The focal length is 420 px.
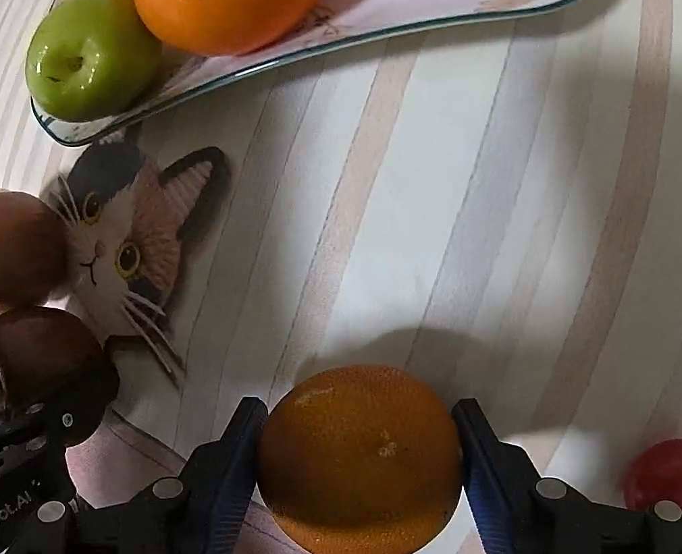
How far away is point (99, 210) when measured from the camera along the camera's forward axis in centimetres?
17.2

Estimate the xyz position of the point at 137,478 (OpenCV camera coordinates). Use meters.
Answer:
(-0.100, 0.095, 0.167)

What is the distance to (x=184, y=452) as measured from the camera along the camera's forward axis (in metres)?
0.157

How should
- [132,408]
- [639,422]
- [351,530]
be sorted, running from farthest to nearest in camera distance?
1. [132,408]
2. [639,422]
3. [351,530]

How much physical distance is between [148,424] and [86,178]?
122 millimetres

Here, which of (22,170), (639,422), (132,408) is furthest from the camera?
(22,170)

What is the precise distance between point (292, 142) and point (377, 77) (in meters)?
0.037

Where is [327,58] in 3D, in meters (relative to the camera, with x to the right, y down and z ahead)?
(-0.005, -0.079, 0.135)

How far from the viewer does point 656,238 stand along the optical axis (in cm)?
10.2

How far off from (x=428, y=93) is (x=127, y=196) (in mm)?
131

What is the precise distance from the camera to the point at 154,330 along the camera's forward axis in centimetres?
16.0

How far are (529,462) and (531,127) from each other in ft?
0.317

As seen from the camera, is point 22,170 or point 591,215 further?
point 22,170

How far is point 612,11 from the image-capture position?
0.335 ft

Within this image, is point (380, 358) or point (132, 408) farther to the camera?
point (132, 408)

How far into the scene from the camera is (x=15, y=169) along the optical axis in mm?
205

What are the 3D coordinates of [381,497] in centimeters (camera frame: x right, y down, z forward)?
(0.9, 4.8, 8.1)

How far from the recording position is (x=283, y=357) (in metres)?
0.141

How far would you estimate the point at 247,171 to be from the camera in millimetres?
145

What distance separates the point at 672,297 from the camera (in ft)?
0.328

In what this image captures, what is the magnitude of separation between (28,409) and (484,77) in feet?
0.646

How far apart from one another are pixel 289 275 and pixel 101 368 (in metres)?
0.091

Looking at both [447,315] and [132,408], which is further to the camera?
[132,408]
